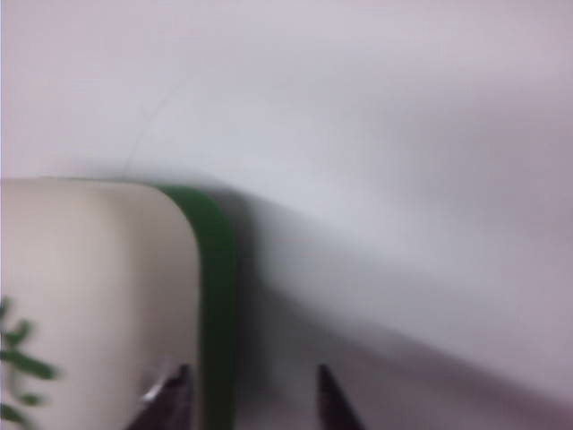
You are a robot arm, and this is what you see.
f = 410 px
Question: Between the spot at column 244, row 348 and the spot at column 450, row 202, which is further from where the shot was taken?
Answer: spot at column 244, row 348

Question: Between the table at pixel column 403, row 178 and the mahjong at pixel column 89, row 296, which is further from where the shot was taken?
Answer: table

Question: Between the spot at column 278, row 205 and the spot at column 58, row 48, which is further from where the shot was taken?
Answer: spot at column 58, row 48

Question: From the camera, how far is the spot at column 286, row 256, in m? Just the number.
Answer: 0.144

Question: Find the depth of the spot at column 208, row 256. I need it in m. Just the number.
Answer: 0.127

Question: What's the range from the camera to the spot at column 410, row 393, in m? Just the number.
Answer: 0.131

